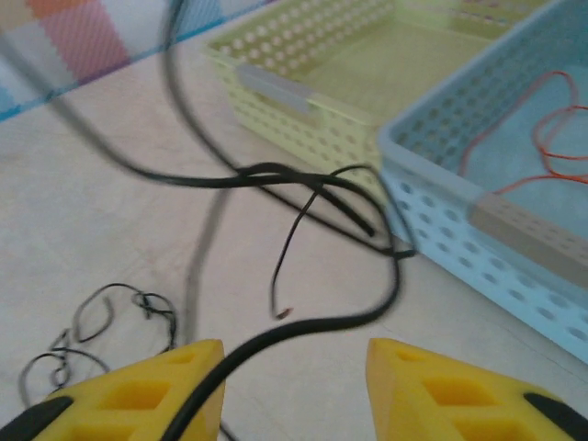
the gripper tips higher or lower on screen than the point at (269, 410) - Higher
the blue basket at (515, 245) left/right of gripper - Right
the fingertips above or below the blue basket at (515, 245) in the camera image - Below
